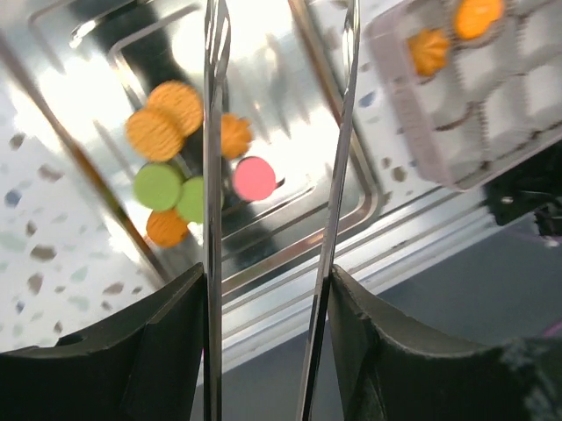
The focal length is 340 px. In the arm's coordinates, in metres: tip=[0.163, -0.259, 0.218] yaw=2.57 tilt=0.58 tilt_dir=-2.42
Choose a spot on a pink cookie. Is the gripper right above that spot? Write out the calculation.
Pink cookie: pixel (255, 178)
Going straight down, the gripper lands at: (240, 181)
Gap right in the picture ≈ 0.014 m
Gap up in the picture ≈ 0.003 m
Picture right, in the arm's axes = (cos(yaw), sin(yaw)) = (cos(2.57), sin(2.57)) = (-0.841, 0.541)
Picture up, in the arm's axes = (-sin(yaw), cos(yaw)) = (-0.541, -0.841)
Move = gap right × picture right + gap up × picture up = 0.014 × (-0.841, 0.541) + 0.003 × (-0.541, -0.841) = (-0.013, 0.005) m
Target = tip + move = (0.163, -0.259) + (-0.013, 0.005) = (0.150, -0.254) m
Distance to move = √((-0.013)² + 0.005²) = 0.014 m
Lined up (within 0.02 m)? 0.014 < 0.02, so yes
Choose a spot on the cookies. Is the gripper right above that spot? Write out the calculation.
Cookies: pixel (154, 133)
Going straight down, the gripper lands at: (240, 181)
Gap right in the picture ≈ -0.074 m
Gap up in the picture ≈ 0.048 m
Picture right, in the arm's axes = (cos(yaw), sin(yaw)) = (cos(2.57), sin(2.57)) = (-0.841, 0.541)
Picture up, in the arm's axes = (-sin(yaw), cos(yaw)) = (-0.541, -0.841)
Move = gap right × picture right + gap up × picture up = -0.074 × (-0.841, 0.541) + 0.048 × (-0.541, -0.841) = (0.036, -0.080) m
Target = tip + move = (0.163, -0.259) + (0.036, -0.080) = (0.199, -0.339) m
Distance to move = √(0.036² + (-0.080)²) = 0.088 m
Lined up (within 0.02 m)? 0.088 ≥ 0.02, so no
